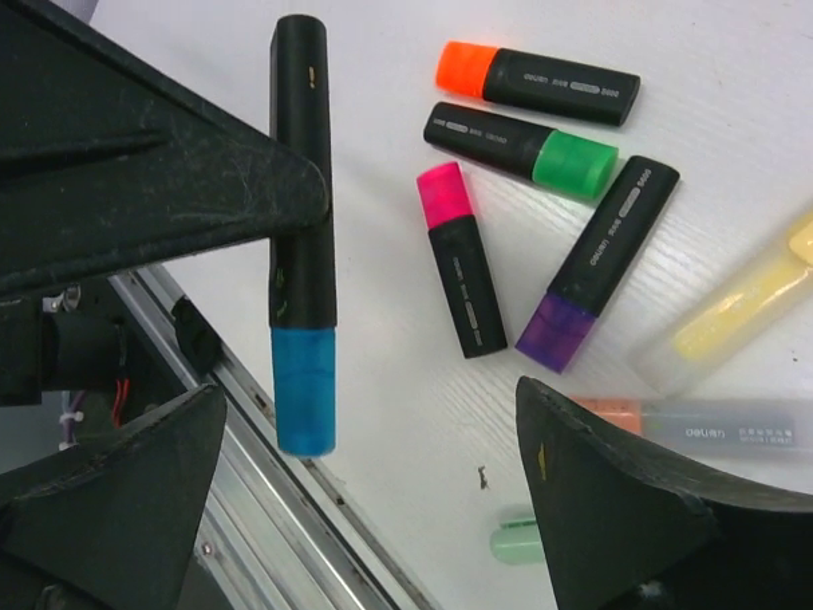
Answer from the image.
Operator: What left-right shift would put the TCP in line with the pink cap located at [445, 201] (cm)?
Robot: 3.7 cm to the right
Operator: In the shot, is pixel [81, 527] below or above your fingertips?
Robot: below
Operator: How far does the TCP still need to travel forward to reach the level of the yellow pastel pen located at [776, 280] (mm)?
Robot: 63 mm
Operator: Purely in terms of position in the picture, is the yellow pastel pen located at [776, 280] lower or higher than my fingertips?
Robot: higher
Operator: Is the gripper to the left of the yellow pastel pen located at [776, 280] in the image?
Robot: yes
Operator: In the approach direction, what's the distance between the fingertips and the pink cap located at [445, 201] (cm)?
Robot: 15.0 cm
